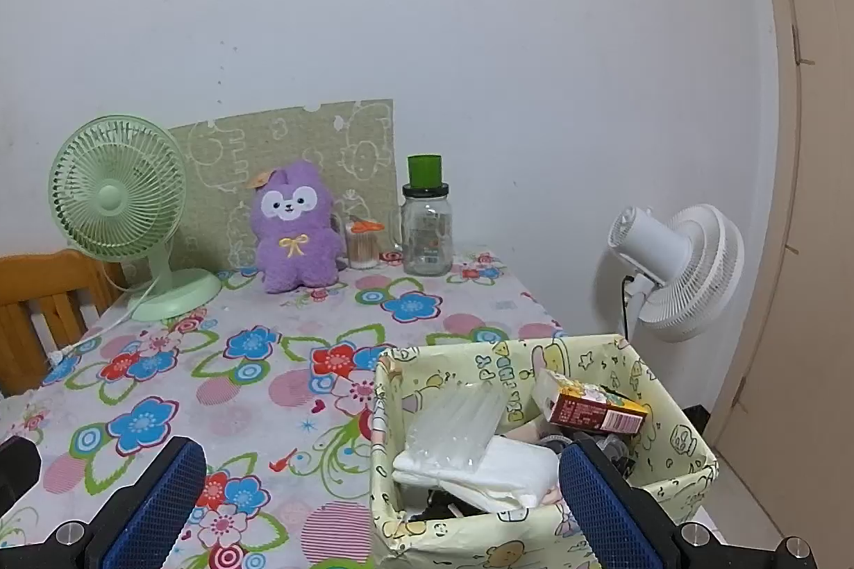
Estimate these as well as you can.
Question: Is the left half of the image free of the purple plush at (289, 218)?
A. no
B. yes
Answer: A

Question: In standard pixel coordinates, does the green desk fan at (116, 177) have a smaller x-coordinate than the purple plush at (289, 218)?
A. no
B. yes
Answer: B

